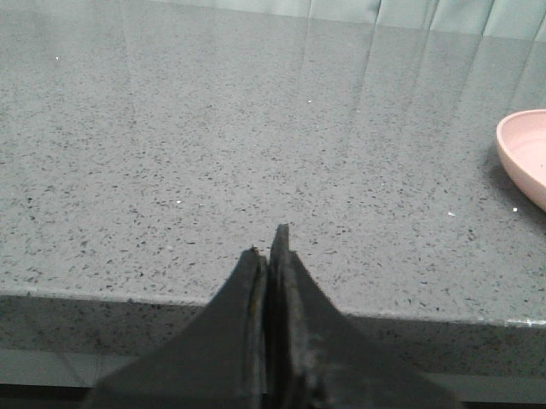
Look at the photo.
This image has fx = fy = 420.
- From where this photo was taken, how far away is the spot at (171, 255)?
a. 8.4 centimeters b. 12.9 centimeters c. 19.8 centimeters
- c
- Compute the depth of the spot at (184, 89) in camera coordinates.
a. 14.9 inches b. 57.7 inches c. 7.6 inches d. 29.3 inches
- a
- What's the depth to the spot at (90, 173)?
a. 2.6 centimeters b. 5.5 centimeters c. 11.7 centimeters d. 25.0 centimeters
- d
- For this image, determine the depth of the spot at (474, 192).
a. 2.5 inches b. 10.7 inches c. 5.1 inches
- b
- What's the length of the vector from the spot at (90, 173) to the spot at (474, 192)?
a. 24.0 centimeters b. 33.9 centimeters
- a
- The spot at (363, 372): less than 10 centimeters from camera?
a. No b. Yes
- b
